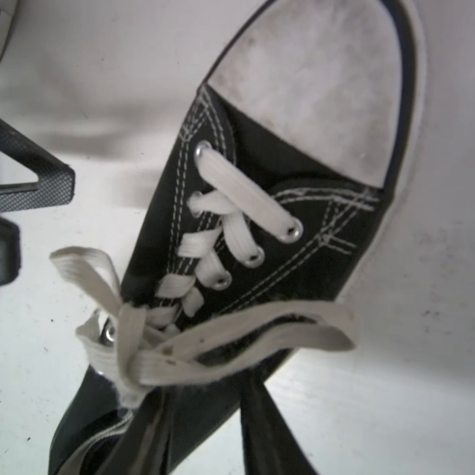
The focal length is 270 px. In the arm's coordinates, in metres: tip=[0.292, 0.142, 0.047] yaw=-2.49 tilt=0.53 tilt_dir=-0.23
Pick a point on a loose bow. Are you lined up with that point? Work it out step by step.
Loose bow: pixel (131, 353)
Spot straight below the gripper: (232, 337)
Offset right in the image ≈ -0.015 m
Offset up in the image ≈ 0.019 m (measured parallel to the ground, though from here the point appears below the landing spot)
Image right, in the arm's axes = (cos(yaw), sin(yaw)) = (cos(-2.49), sin(-2.49)) = (-0.795, -0.606)
Image up, in the arm's axes = (-sin(yaw), cos(yaw)) = (0.606, -0.795)
Move = offset right × image right + offset up × image up = -0.015 × (-0.795, -0.606) + 0.019 × (0.606, -0.795) = (0.023, -0.006) m
Target = tip + move = (0.292, 0.142) + (0.023, -0.006) = (0.315, 0.136) m
Length of the move = √(0.023² + (-0.006)²) = 0.024 m
Lined up (within 0.02 m)? 0.024 ≥ 0.02, so no
